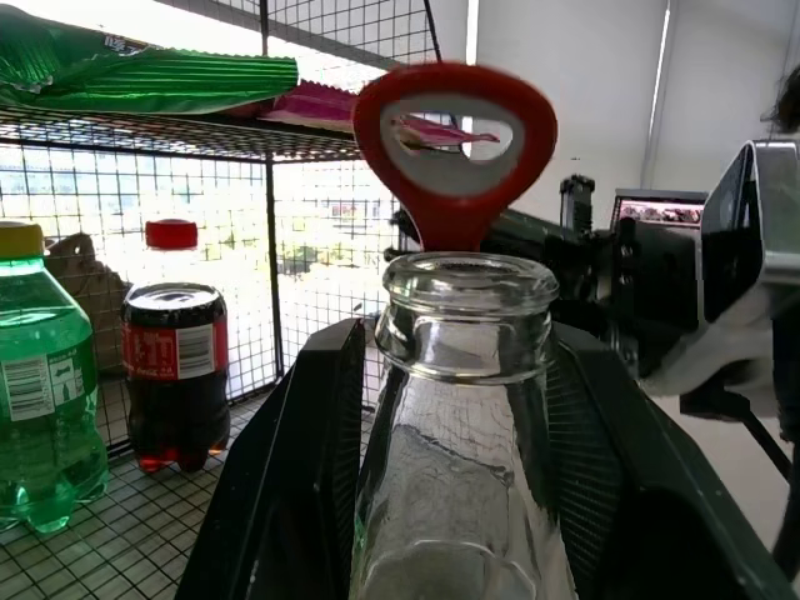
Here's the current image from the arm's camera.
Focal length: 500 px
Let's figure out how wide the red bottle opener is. 33 mm
